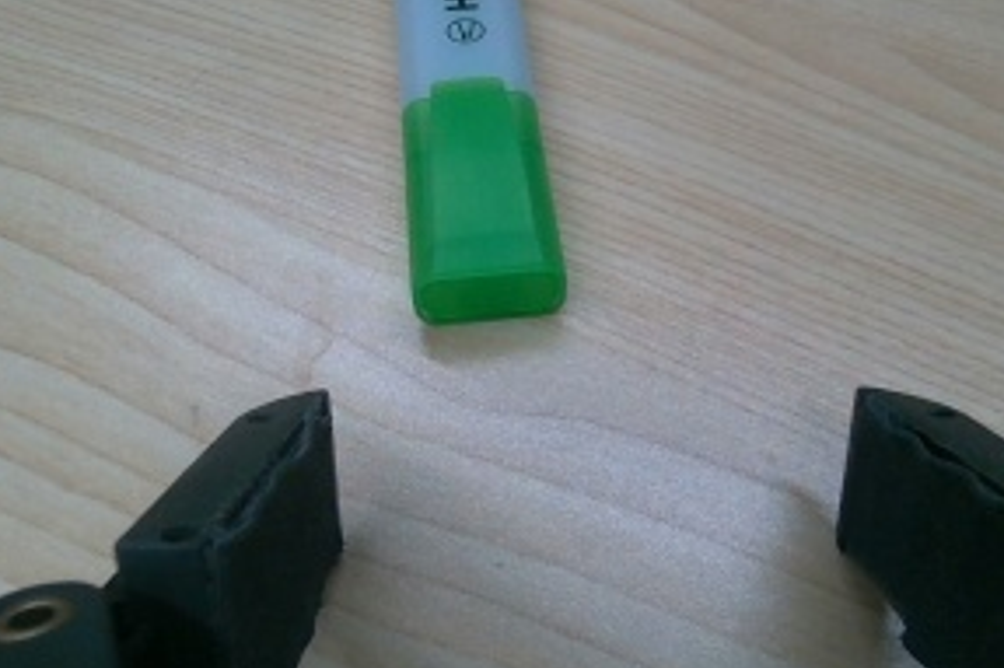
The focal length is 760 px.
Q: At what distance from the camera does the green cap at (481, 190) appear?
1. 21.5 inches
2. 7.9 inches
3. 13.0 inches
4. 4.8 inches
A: 4
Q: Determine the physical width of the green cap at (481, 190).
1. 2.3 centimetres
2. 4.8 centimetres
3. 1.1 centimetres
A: 1
